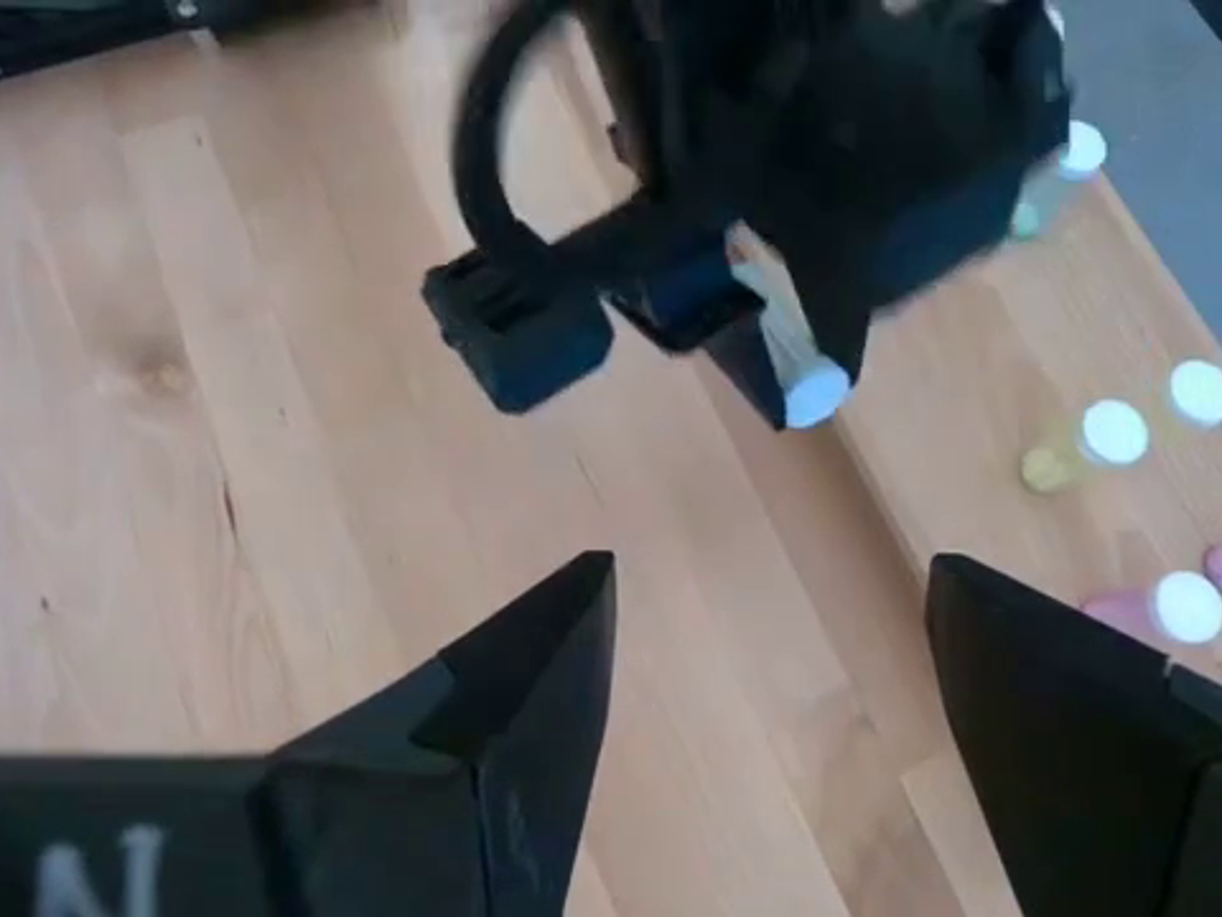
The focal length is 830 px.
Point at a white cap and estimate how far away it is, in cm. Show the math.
Position in the image: (1187, 602)
Edges: (1187, 571), (1187, 643)
Apparent size = 643 - 571 = 72 px
Actual size ≈ 2.6 cm
Depth = focal length × actual size / apparent size = 830 × 2.6 / 72 = 30.0 cm
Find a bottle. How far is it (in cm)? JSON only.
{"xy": [1095, 444], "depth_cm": 32.2}
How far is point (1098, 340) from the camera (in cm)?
40.6
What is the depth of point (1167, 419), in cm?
39.5
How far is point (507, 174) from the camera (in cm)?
46.2
